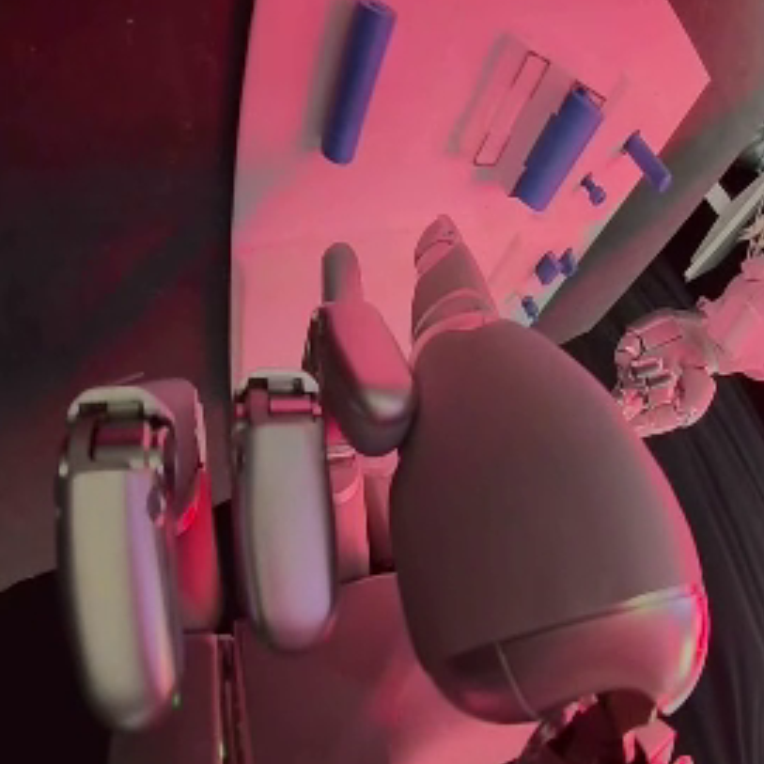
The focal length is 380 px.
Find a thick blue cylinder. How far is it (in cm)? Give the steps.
Pixel: (367, 32)
Endpoints: (331, 158), (377, 4)
Apparent size = sqrt((377 - 331)**2 + (158 - 4)**2) = 161 px
True size ~ 4.9 cm
Distance from the camera = focal length * true size / apparent size = 380 * 4.9 / 161 = 11.6 cm
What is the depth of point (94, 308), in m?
0.129
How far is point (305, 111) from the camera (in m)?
0.131
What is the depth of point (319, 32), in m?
0.112
